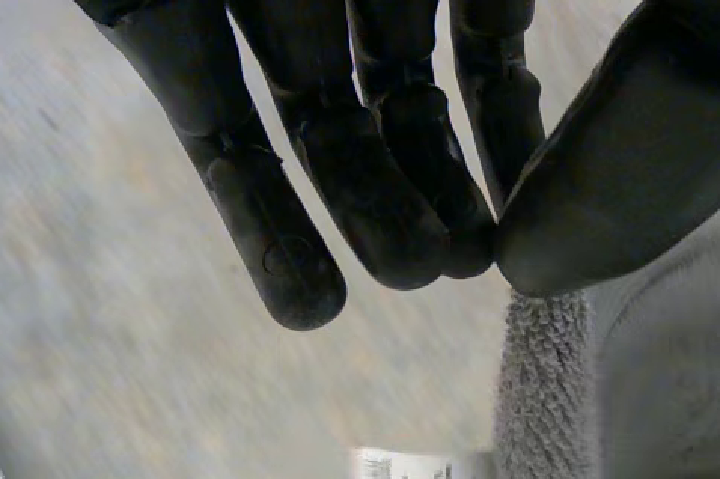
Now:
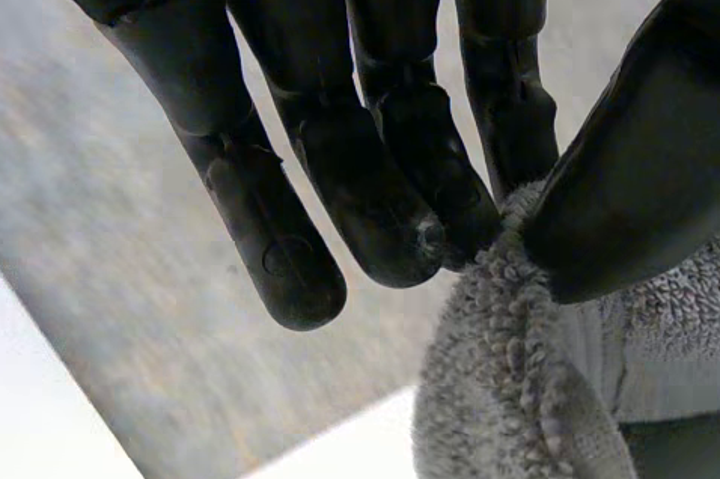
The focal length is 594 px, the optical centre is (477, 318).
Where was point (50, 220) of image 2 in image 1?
[43, 354]
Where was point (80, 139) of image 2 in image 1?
[94, 274]
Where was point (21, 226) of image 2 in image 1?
[10, 358]
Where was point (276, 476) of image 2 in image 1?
out of view
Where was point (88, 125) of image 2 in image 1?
[105, 261]
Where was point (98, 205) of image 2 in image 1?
[98, 343]
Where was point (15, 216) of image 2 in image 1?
[6, 347]
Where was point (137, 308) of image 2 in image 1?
[116, 456]
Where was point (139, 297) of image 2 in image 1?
[121, 445]
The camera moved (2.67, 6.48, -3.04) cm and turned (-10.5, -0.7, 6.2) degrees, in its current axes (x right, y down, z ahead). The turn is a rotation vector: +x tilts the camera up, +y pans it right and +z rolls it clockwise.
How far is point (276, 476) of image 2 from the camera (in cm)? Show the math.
Same point in image 1: out of view, so can't triangulate
Depth by eye ≈ 53.8 cm
